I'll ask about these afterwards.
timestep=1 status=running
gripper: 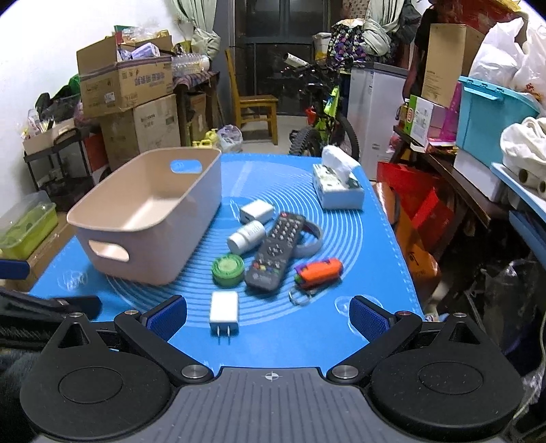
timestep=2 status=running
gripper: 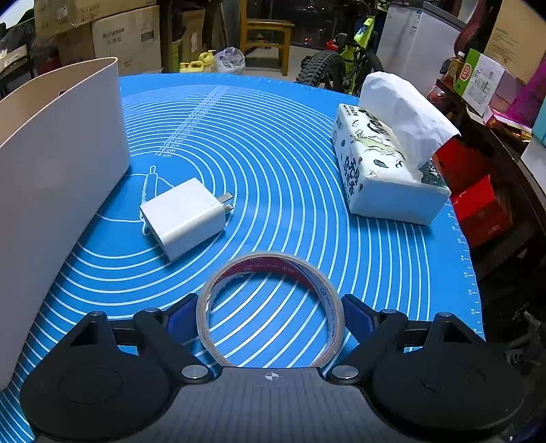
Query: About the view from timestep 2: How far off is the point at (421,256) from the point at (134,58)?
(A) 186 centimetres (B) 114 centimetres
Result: (B) 114 centimetres
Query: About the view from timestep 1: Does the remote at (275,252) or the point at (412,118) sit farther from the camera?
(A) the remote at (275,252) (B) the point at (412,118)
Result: (B) the point at (412,118)
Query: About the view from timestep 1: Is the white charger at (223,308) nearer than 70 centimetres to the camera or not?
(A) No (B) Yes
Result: (B) Yes
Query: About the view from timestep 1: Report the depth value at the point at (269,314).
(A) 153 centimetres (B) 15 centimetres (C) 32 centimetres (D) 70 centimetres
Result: (C) 32 centimetres
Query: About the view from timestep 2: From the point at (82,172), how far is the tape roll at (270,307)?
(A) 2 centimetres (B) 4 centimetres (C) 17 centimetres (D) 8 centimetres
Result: (C) 17 centimetres
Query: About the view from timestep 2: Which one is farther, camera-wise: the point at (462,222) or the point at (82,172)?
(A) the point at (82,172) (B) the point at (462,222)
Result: (B) the point at (462,222)
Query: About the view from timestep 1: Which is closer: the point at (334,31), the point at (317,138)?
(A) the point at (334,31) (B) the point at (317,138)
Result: (B) the point at (317,138)
